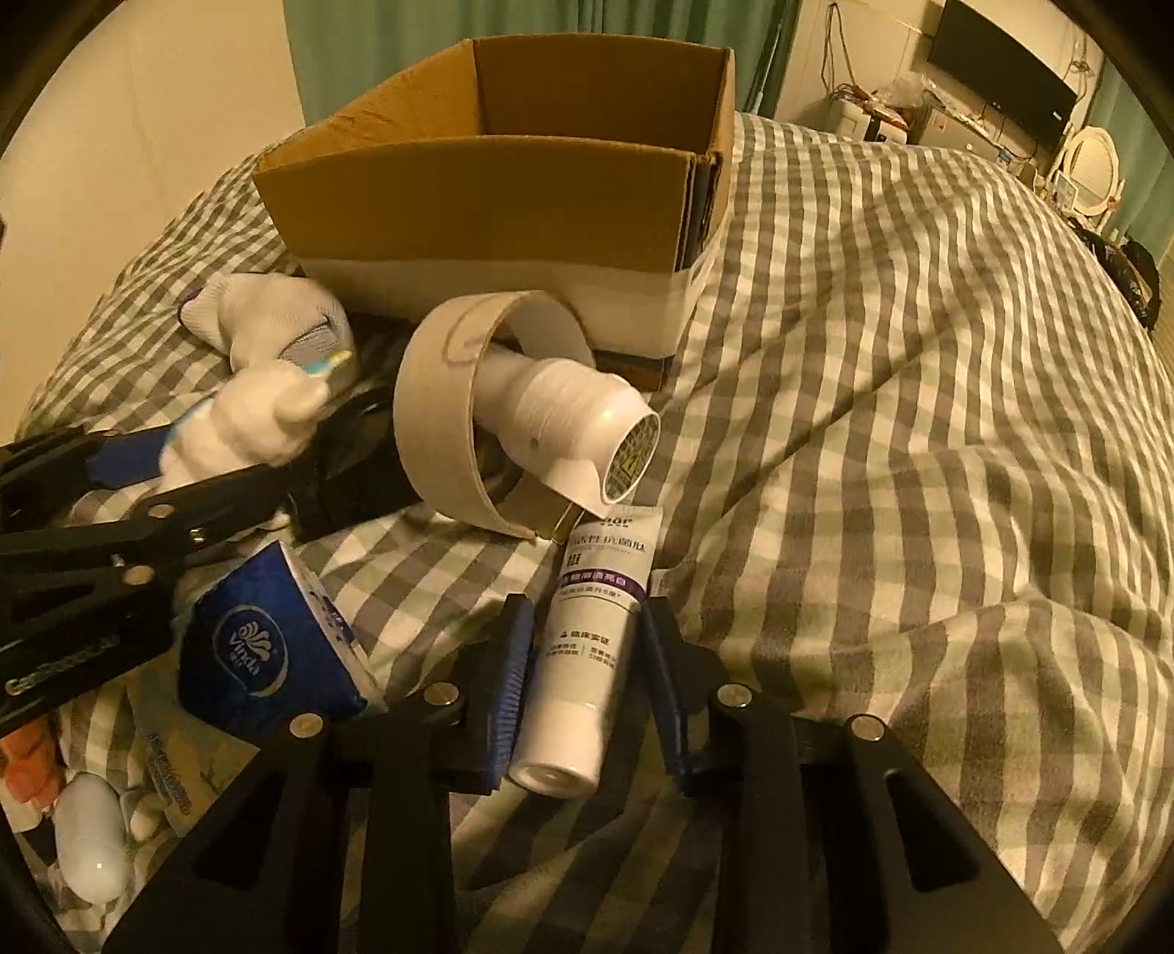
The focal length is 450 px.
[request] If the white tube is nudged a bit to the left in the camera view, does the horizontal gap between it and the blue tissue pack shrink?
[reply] yes
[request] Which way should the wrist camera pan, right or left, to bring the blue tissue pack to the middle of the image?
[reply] left
